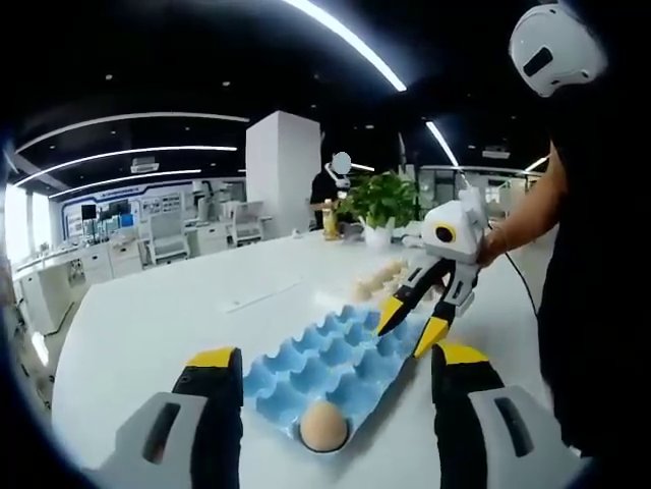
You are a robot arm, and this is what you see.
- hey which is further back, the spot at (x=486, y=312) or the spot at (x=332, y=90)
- The spot at (x=332, y=90).
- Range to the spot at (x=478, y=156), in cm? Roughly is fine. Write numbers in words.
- Three hundred seventy-six centimetres.
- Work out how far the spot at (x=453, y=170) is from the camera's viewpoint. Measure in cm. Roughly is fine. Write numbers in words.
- Four hundred twenty-five centimetres.
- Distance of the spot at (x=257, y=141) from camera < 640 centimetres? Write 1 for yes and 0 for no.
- 1
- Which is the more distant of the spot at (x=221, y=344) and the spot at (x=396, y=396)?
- The spot at (x=221, y=344).
